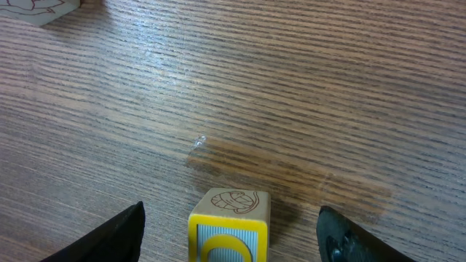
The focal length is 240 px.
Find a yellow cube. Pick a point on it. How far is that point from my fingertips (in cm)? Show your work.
Where the fingertips would meet: at (230, 216), depth ≈ 9.5 cm
Yellow cube: at (228, 223), depth ≈ 8.2 cm
Forward = object depth − fingertip depth = 8.2 − 9.5 = -1.3 cm
Right of the fingertips ≈ 0.0 cm
Down from the fingertips ≈ -0.2 cm
Distance = √(forward² + right² + down²) = √((-1.3)² + 0.0² + (-0.2)²) = 1.3 cm
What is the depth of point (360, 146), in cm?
10.1
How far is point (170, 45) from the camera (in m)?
0.113
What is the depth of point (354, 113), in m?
0.100
